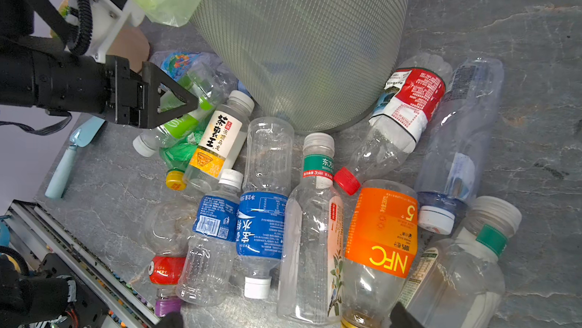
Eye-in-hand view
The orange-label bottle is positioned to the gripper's right.
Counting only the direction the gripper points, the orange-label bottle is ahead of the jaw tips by 13 centimeters.
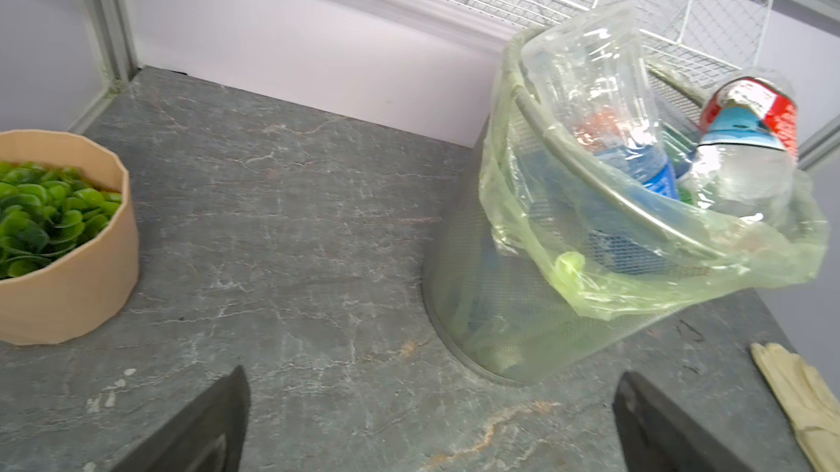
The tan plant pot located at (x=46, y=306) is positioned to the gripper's left.
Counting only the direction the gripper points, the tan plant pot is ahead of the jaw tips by 14 centimeters.
